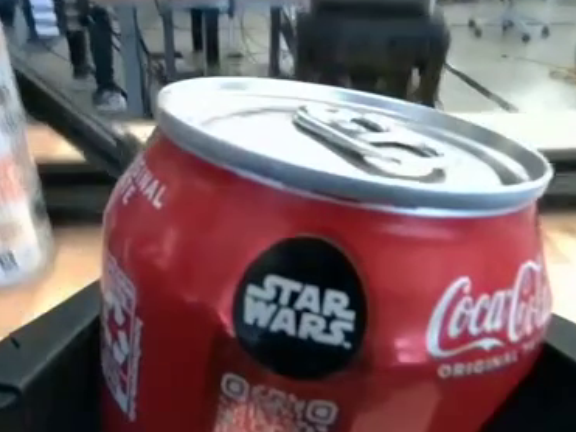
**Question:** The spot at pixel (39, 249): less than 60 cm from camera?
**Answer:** Yes

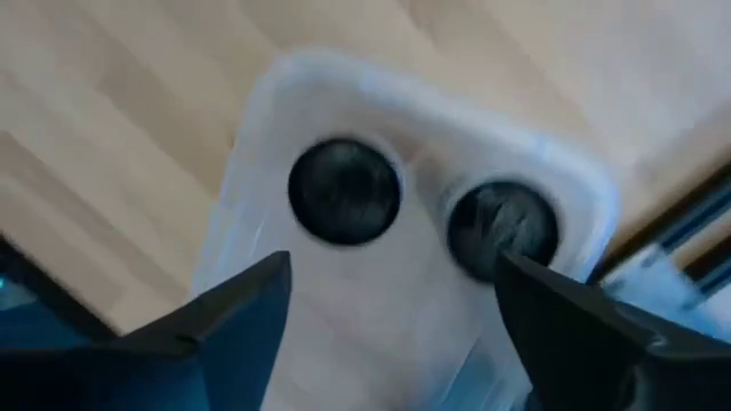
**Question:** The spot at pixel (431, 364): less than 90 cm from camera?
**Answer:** Yes

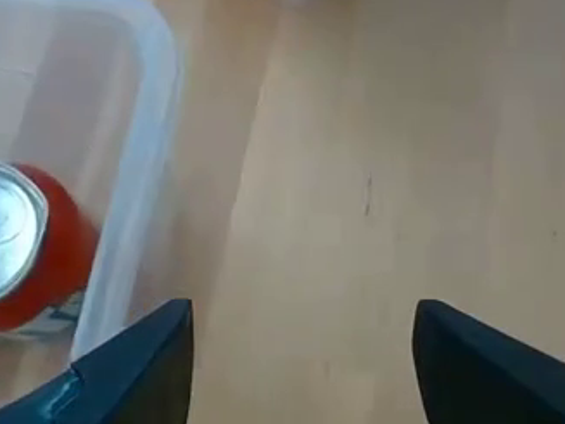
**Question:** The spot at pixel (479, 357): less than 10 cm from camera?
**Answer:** Yes

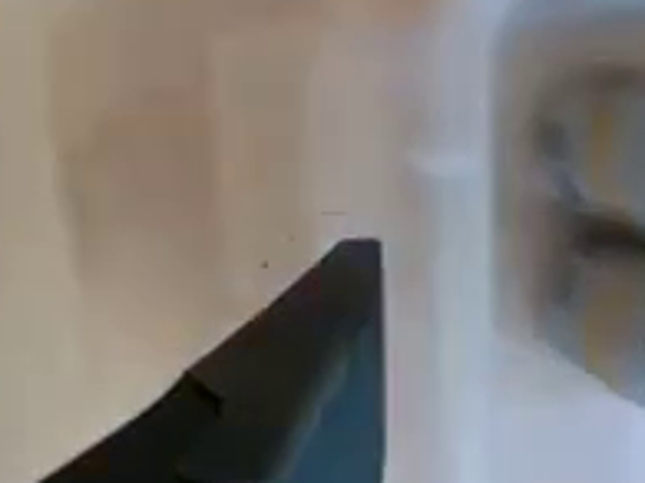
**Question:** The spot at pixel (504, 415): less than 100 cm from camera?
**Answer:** Yes

